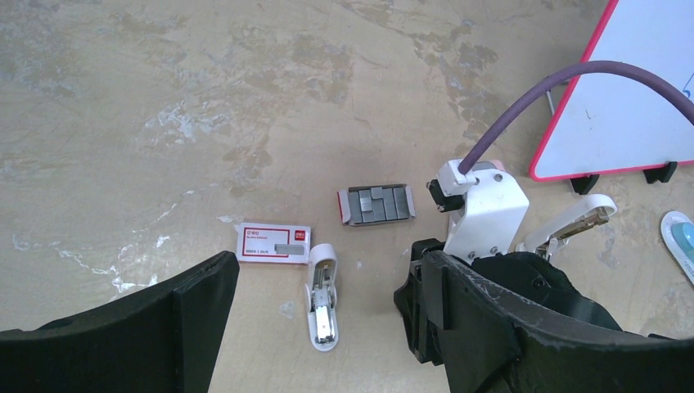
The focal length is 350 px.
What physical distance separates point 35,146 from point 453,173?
36.3 centimetres

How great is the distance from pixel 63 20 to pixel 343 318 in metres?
0.404

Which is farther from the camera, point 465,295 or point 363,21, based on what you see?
point 363,21

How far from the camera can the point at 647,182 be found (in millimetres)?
510

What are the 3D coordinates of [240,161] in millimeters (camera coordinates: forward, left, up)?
(359, 115, 39)

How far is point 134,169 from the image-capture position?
0.331m

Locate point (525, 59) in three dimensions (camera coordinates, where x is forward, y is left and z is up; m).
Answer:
(0.498, -0.246, 0.200)

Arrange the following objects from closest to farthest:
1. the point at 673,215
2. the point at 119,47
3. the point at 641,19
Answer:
the point at 641,19 < the point at 119,47 < the point at 673,215

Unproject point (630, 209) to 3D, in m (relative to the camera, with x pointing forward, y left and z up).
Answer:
(0.490, -0.392, -0.013)

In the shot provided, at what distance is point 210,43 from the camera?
377 millimetres

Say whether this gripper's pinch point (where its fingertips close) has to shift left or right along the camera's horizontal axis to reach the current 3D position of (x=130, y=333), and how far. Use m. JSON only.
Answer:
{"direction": "left", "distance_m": 0.040}

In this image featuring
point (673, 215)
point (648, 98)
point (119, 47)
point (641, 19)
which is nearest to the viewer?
point (641, 19)

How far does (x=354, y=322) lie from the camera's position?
35.5 centimetres

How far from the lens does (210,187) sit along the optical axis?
34.6cm

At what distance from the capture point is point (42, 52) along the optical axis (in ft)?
1.087

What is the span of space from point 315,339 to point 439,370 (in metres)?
0.138

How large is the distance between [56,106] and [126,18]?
11.4 cm

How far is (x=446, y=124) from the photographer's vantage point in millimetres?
437

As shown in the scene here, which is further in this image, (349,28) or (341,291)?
(349,28)

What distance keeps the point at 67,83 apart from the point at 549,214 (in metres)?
0.553

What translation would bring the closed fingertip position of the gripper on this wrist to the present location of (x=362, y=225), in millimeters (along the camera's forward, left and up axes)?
(230, -19, -2)

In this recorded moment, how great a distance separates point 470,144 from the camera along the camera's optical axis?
1.443 ft

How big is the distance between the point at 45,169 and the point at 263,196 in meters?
0.192

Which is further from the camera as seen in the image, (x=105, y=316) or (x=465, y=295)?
(x=465, y=295)

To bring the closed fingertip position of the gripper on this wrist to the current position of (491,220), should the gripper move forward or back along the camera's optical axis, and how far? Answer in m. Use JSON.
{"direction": "forward", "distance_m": 0.088}

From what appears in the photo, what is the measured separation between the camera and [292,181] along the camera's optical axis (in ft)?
1.211

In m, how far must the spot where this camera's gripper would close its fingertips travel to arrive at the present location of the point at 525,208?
0.155
